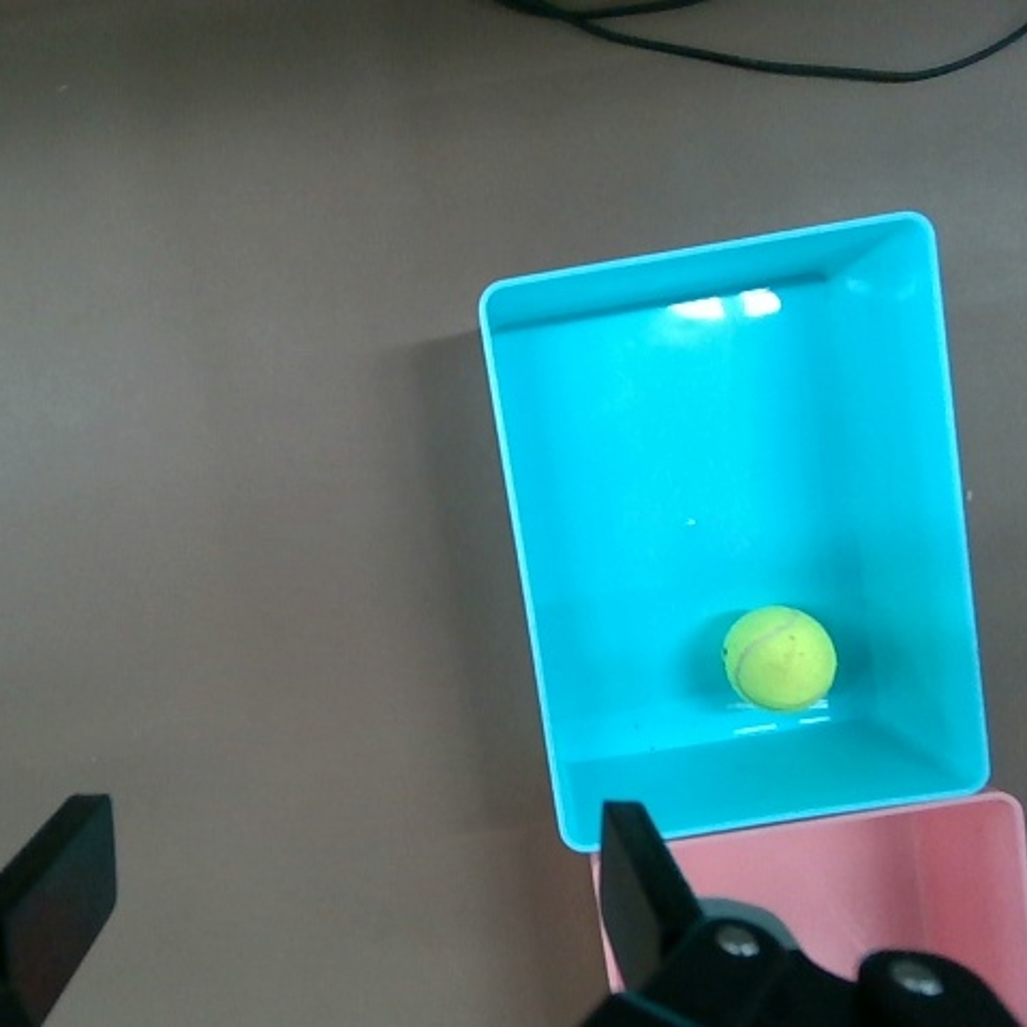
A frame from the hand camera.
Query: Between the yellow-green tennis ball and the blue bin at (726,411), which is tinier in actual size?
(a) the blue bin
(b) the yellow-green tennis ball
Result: (b)
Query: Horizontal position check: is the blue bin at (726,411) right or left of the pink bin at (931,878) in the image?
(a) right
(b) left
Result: (b)
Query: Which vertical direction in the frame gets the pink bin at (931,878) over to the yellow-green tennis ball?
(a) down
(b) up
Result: (b)
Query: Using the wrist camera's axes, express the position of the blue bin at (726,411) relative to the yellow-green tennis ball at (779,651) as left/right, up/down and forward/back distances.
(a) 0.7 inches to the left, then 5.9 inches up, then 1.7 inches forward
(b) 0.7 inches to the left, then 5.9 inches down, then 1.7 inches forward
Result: (a)
